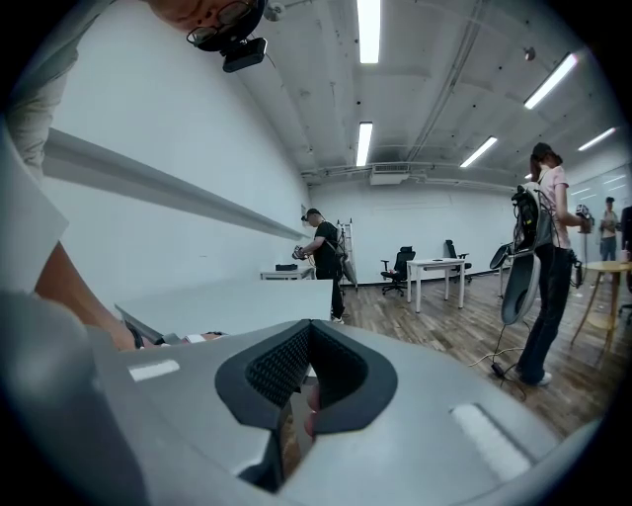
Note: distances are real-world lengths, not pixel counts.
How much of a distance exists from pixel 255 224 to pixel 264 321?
62.85 inches

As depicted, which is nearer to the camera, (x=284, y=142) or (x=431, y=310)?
(x=431, y=310)

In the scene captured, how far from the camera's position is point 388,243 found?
3.624 m

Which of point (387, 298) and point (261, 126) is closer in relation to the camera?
point (261, 126)

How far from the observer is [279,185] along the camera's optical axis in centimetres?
225.2

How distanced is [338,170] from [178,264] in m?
3.600

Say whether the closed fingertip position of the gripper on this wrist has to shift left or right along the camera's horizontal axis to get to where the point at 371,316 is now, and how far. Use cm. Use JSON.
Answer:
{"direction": "right", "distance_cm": 79.8}

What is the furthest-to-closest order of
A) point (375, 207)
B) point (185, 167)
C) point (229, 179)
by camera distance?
point (375, 207)
point (229, 179)
point (185, 167)

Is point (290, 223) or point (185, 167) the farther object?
point (290, 223)

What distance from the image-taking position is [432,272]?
3374mm

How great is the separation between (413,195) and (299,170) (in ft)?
10.102

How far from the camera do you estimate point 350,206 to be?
386.1cm

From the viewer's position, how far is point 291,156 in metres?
2.841

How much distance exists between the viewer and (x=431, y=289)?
2760 mm

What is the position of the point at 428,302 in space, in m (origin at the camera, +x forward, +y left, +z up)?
(2.052, -1.889, -0.885)

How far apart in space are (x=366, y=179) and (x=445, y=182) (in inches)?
84.58

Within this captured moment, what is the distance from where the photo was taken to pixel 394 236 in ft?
11.804

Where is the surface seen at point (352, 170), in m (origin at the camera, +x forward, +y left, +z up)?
(3.319, -0.915, 1.923)

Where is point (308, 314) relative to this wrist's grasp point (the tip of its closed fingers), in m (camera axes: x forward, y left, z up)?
(0.381, 0.013, -0.171)

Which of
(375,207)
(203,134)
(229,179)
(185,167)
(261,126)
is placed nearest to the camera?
(185,167)

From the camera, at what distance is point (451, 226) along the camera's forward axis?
3237 mm

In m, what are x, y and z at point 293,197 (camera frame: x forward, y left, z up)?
(2.868, 0.410, 1.048)

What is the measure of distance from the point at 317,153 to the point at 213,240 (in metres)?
2.871

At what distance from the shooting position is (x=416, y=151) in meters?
2.663

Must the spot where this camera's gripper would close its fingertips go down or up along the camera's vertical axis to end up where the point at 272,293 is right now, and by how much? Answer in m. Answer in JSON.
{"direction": "down", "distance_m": 0.193}

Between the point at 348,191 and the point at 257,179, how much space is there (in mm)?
2875

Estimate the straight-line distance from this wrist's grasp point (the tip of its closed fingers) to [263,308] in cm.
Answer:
52.7
